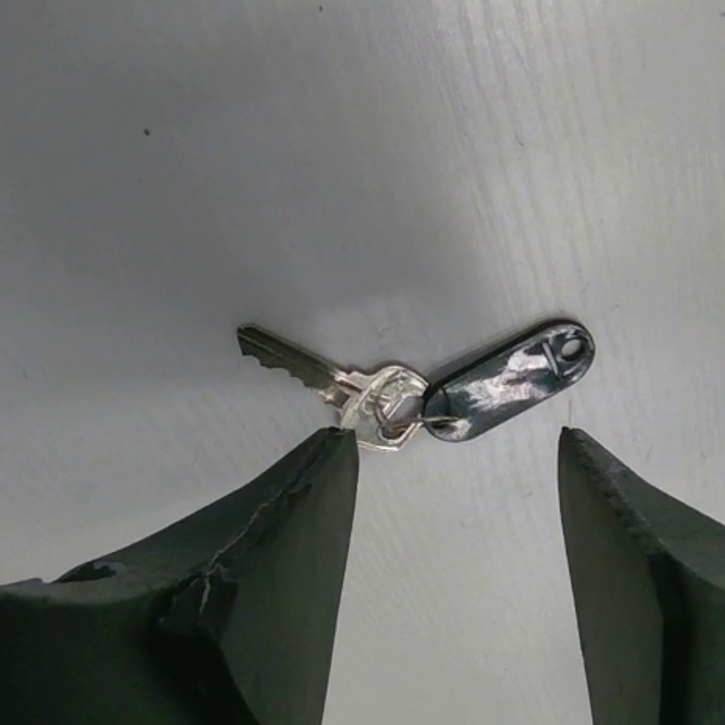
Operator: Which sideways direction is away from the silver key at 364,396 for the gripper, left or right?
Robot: Right
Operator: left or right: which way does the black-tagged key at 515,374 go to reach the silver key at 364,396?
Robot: Left
